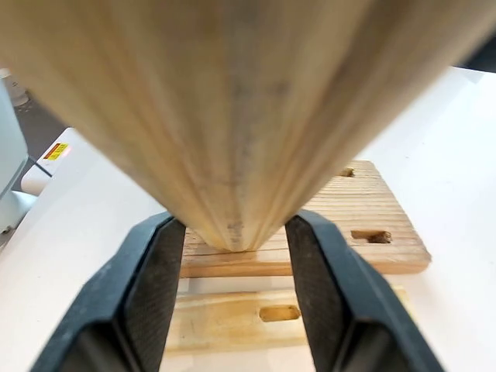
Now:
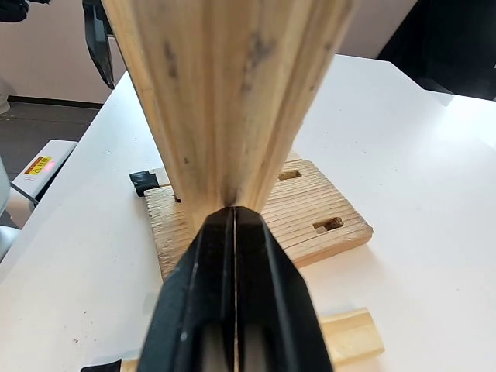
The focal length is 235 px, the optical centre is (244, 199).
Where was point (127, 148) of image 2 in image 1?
hidden
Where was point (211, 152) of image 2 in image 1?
moved
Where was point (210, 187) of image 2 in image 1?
moved
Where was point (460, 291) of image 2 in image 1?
out of view
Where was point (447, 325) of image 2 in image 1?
[483, 299]
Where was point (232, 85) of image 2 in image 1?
moved
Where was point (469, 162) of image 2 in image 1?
out of view
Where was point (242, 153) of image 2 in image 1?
moved
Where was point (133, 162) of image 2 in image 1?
hidden
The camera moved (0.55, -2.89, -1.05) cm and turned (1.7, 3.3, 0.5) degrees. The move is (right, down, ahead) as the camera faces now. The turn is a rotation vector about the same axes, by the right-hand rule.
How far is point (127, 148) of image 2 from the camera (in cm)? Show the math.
Match in image 1: hidden, so can't triangulate
Estimated depth ≈ 34.3 cm
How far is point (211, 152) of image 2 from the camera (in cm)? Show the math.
Match in image 1: it moved, so can't triangulate
Estimated depth ≈ 8.1 cm
